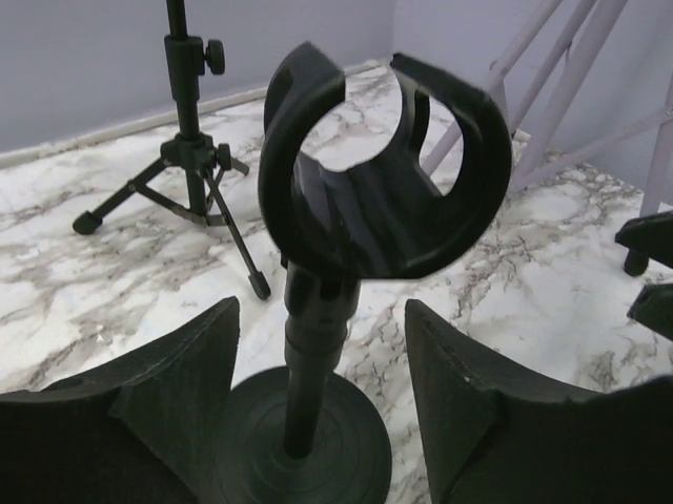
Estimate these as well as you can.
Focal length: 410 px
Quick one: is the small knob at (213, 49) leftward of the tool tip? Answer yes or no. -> Yes
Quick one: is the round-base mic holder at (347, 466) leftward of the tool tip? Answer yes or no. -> No
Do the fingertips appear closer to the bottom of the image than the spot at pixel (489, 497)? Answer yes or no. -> No
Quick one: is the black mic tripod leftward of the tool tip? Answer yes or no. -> Yes
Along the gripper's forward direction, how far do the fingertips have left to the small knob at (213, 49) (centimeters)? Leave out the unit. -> 19.0
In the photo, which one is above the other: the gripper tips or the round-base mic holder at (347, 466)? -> The gripper tips
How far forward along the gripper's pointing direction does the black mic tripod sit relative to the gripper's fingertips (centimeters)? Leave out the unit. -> 17.1
